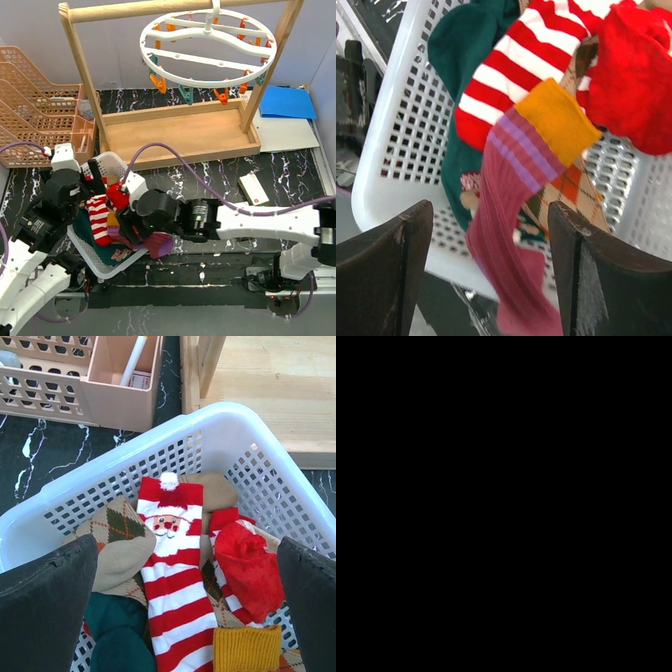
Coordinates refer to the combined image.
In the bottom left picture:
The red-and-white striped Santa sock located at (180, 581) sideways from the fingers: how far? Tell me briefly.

Approximately 0.8cm to the left.

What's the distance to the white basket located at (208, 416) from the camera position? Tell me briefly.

Maybe 27.9cm.

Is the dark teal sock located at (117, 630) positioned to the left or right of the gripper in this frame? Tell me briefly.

Left for the dark teal sock located at (117, 630).

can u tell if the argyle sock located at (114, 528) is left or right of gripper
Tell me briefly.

Looks like left.

